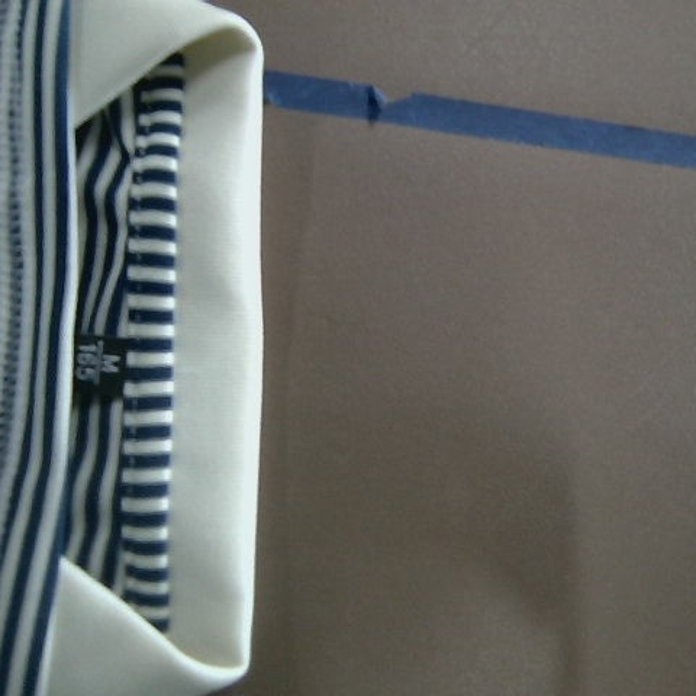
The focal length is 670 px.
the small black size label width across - 1.1 centimetres
